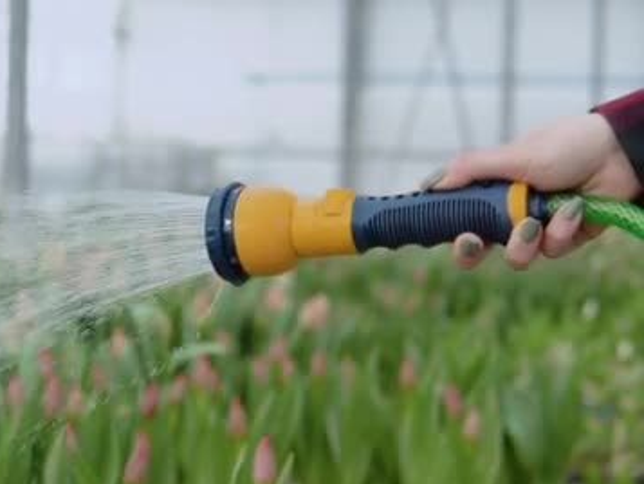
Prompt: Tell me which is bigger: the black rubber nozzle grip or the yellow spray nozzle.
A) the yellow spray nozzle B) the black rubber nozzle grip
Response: A) the yellow spray nozzle

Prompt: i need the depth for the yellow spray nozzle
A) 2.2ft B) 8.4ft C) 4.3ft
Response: C) 4.3ft

